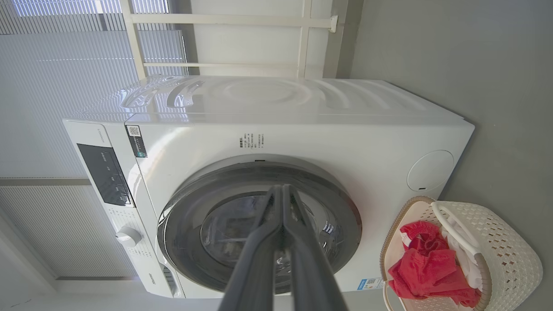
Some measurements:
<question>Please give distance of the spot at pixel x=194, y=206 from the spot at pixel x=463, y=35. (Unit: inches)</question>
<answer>roughly 25.6 inches</answer>
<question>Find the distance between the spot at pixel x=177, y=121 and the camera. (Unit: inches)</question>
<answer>The camera is 14.6 inches from the spot at pixel x=177, y=121.</answer>
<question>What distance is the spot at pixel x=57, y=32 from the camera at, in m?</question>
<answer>0.907 meters or so.</answer>
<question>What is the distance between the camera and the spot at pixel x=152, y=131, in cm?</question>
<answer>It's roughly 37.0 centimeters from the lens.</answer>
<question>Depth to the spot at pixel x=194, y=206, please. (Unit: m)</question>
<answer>Its depth is about 0.423 meters.</answer>
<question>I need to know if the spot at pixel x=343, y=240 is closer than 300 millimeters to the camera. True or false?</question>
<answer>False.</answer>
